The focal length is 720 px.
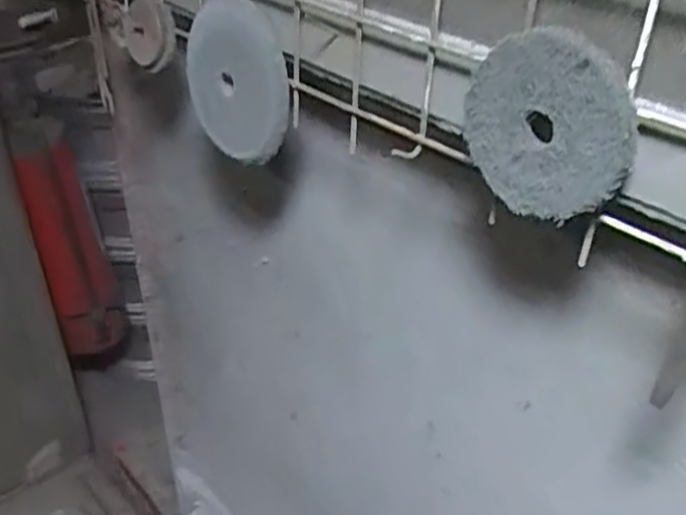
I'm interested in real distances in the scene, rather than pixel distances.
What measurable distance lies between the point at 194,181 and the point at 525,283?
1.090 ft

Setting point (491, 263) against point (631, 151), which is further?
point (491, 263)

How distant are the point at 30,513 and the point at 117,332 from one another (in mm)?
388

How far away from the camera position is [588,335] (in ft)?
1.47

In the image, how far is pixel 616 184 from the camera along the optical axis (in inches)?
12.51

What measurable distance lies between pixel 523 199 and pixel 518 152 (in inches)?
0.90

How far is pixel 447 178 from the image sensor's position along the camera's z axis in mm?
461

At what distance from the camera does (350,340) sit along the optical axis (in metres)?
0.61

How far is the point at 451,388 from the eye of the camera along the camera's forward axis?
1.815ft

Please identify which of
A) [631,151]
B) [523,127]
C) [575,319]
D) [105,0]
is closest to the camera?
[631,151]

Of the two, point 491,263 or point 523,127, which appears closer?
point 523,127

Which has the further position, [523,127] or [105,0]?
[105,0]

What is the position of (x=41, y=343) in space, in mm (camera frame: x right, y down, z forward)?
(-583, 167, 1384)

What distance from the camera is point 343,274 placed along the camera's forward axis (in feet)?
1.92

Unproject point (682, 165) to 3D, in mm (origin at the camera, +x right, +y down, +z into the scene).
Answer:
(144, -39, 311)

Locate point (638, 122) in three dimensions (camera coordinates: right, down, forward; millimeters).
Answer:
(123, -56, 306)

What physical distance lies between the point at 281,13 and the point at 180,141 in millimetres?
207

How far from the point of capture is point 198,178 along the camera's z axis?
25.78 inches

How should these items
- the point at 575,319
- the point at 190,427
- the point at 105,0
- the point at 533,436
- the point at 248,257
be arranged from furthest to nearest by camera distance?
the point at 190,427, the point at 248,257, the point at 105,0, the point at 533,436, the point at 575,319

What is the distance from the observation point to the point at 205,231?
71.2cm

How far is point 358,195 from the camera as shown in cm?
52.2

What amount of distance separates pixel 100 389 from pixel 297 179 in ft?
4.28

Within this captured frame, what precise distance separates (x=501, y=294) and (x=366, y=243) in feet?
0.35
